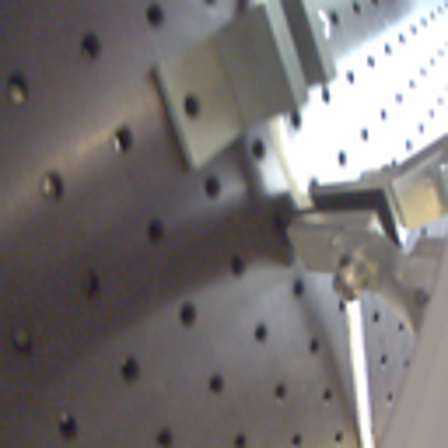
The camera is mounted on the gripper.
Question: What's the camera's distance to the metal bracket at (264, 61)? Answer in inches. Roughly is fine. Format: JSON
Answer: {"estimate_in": 5}

